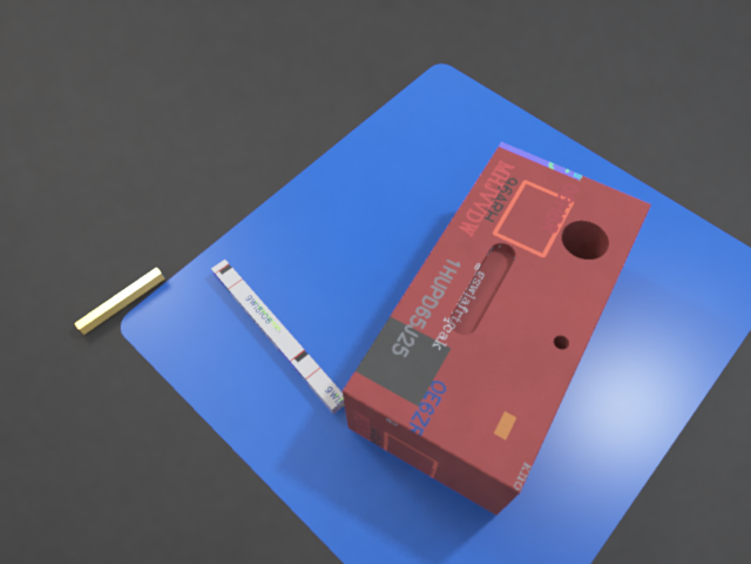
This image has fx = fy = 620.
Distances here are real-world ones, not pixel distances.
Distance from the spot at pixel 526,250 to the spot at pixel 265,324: 129 mm
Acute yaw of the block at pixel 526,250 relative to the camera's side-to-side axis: 60 degrees
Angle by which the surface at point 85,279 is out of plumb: 90 degrees
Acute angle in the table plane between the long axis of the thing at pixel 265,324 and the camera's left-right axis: 49 degrees
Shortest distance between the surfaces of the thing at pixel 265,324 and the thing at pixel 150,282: 25 mm
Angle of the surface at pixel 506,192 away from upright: 90 degrees
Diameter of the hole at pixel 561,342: 6 mm
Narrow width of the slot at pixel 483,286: 12 mm
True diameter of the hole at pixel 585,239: 21 mm
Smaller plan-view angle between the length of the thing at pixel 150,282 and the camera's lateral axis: 42 degrees
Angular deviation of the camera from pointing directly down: 29 degrees
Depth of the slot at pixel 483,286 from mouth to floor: 5 mm
